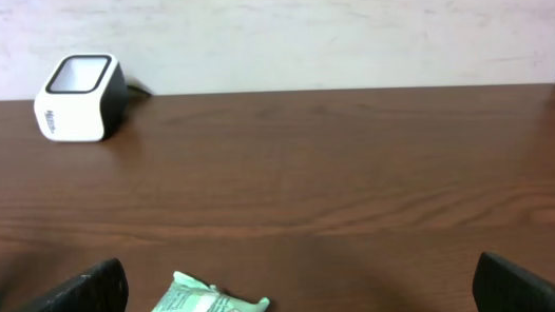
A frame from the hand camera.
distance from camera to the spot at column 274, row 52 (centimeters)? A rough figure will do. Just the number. 58
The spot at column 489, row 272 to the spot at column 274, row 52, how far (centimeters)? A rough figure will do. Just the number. 54
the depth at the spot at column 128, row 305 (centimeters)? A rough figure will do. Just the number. 27
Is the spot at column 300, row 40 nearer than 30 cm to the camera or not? no
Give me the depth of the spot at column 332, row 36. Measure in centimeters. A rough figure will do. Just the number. 56
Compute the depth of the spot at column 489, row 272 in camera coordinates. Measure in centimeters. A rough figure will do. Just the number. 8
